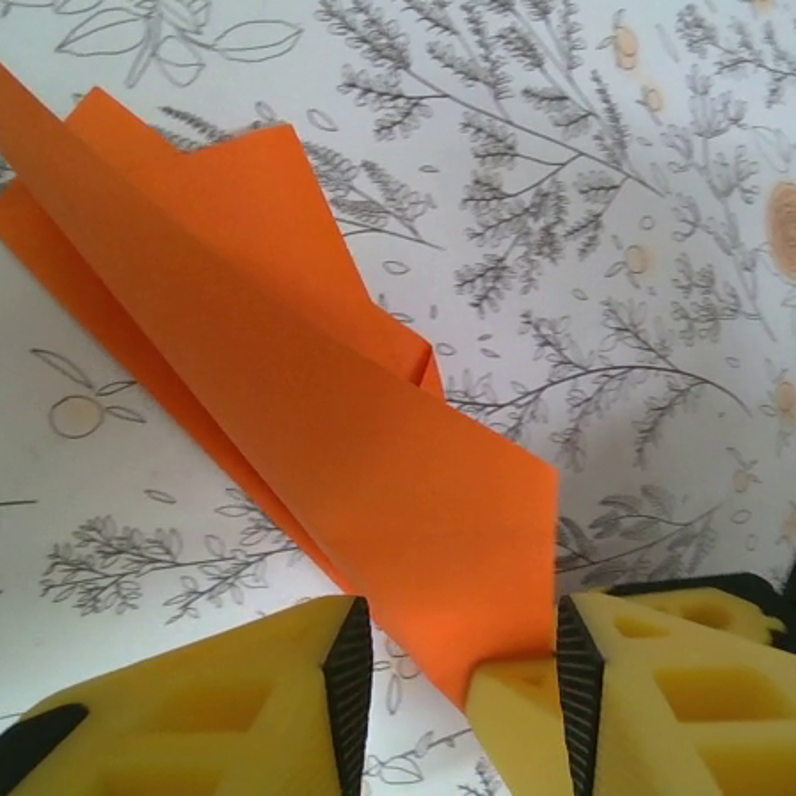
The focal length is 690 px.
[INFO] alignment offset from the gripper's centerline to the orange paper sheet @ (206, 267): Left 44 millimeters and up 36 millimeters.
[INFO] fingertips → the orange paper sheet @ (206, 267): 72 millimeters.
